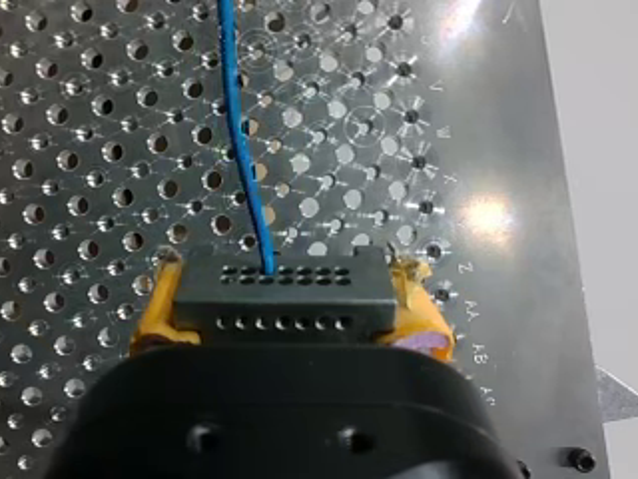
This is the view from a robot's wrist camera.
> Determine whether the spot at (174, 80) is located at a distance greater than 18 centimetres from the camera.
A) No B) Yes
B
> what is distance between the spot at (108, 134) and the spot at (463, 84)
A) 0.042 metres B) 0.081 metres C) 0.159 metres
C
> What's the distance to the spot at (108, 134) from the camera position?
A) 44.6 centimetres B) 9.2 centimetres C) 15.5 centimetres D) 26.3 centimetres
D
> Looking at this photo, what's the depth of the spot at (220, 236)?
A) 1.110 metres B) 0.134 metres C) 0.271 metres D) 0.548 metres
C
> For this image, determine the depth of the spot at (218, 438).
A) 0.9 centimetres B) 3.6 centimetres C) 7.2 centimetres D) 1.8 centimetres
C
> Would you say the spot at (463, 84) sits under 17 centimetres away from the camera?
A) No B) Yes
A
